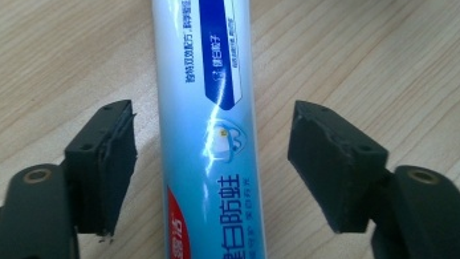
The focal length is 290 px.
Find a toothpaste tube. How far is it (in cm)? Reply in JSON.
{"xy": [207, 126], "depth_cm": 10.5}
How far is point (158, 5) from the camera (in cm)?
12.3
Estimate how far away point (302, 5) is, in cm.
15.4
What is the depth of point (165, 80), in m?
0.115
